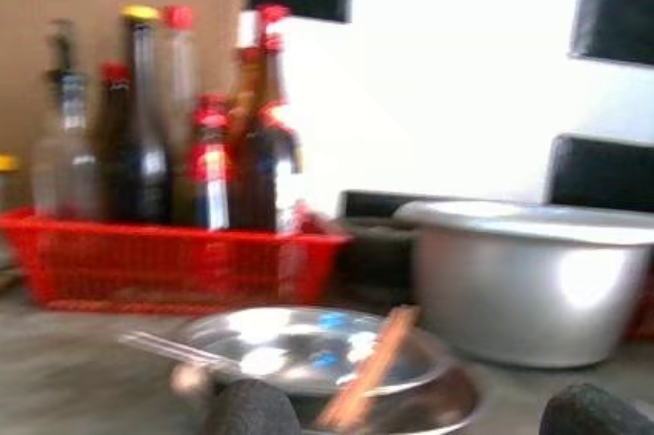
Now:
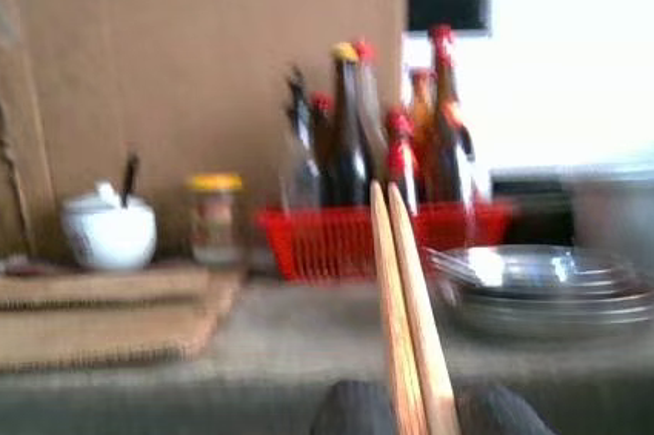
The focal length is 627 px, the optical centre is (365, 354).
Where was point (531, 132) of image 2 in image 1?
[391, 149]
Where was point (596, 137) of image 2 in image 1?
[463, 164]
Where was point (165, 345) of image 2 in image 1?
out of view
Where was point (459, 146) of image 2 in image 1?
[280, 158]
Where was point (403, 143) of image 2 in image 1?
[213, 142]
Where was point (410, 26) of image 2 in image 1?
[252, 3]
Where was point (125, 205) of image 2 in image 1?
out of view
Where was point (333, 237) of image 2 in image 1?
[102, 255]
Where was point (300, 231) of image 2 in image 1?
[56, 243]
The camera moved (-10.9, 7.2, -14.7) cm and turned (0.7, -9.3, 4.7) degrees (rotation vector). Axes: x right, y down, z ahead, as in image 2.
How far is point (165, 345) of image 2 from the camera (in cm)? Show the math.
Match in image 1: out of view, so can't triangulate
Estimated depth: about 46.9 cm
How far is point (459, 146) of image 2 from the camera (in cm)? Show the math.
Match in image 1: (280, 158)
Lens distortion: small
With the camera's turn undone = (280, 158) rotated by (-0.7, 9.3, -4.7) degrees = (367, 172)
Shift in x = 367 - 459 = -92 px
Pixels from centre = 367 - 365 = 2 px
Depth = (focal length * move right - pixels from centre * move ahead) / shift = (627 * (-10.9) - 2 * (-14.7)) / (-92) = (-6834.3 - (-29.4)) / (-92) = -6804.9 / (-92) = 74.0 cm
